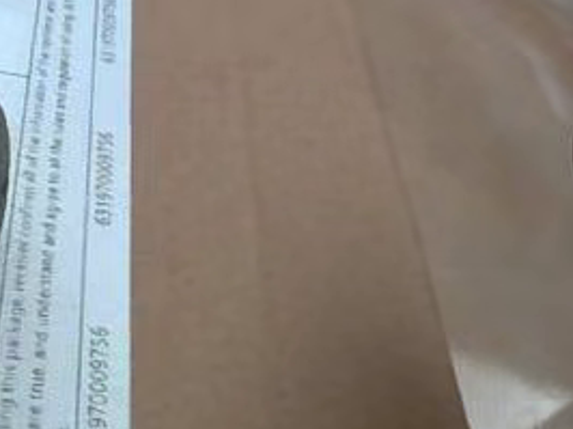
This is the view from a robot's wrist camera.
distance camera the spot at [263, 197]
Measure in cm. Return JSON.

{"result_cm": 13.2}

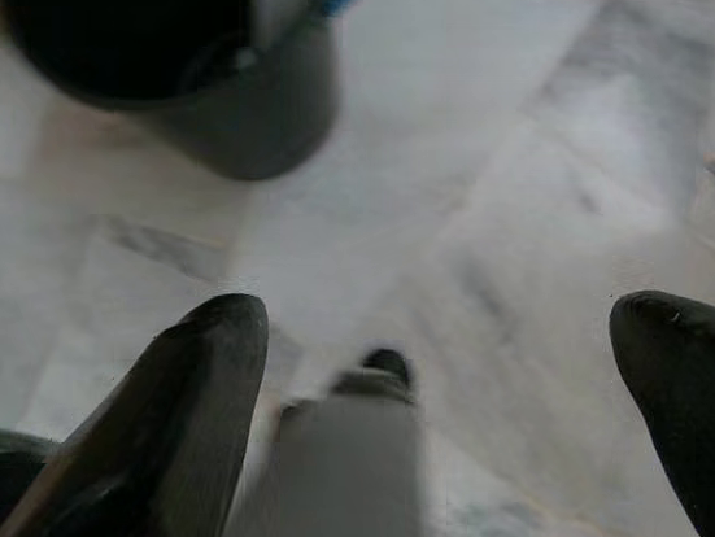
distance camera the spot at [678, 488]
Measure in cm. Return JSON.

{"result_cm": 8.1}

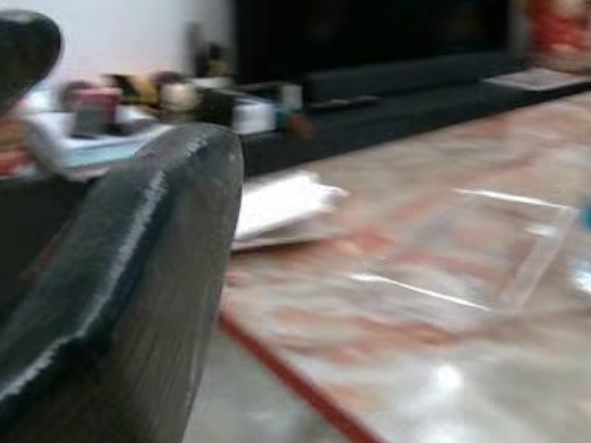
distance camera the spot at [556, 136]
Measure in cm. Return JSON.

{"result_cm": 76.3}

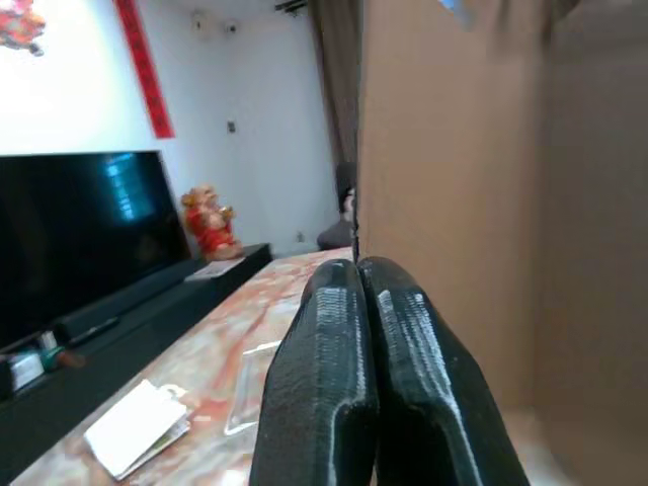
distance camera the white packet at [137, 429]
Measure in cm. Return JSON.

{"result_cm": 44.1}

